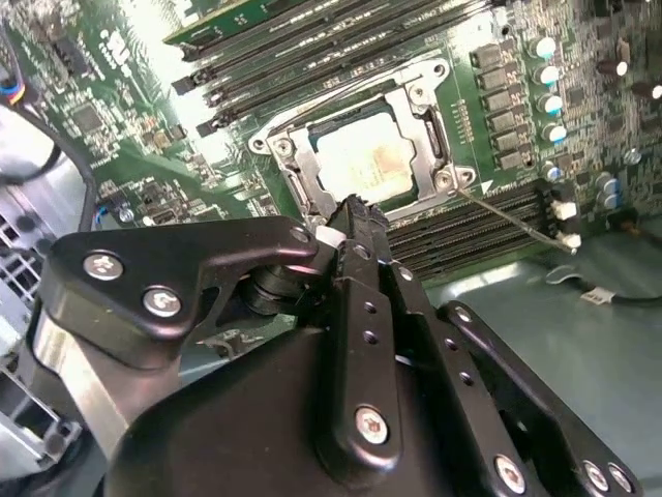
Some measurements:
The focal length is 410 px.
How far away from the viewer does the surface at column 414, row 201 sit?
About 8.6 inches.
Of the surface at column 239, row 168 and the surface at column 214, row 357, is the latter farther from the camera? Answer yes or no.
Yes.
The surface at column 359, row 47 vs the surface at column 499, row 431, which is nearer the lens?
The surface at column 499, row 431.
